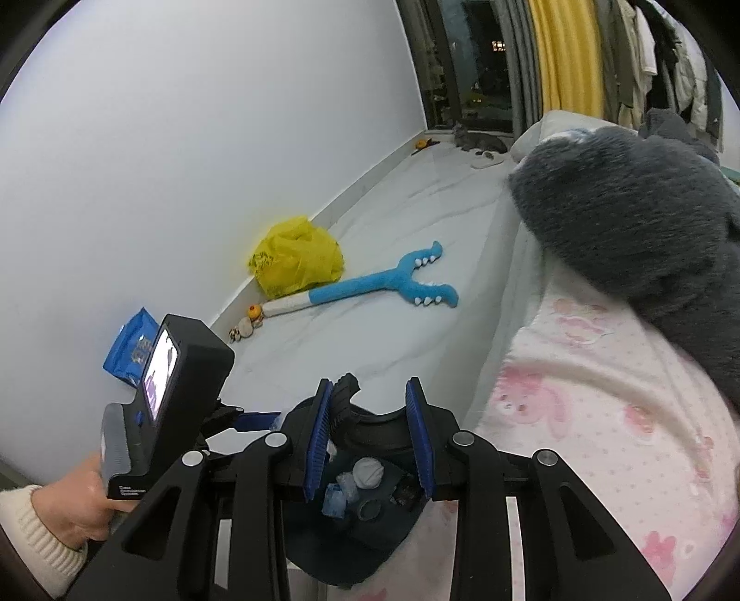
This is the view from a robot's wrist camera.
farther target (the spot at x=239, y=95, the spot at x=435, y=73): The spot at x=435, y=73
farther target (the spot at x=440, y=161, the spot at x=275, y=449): The spot at x=440, y=161
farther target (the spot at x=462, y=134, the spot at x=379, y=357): The spot at x=462, y=134
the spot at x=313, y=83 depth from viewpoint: 35.5 inches
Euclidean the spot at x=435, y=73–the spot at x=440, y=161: 34.3 inches
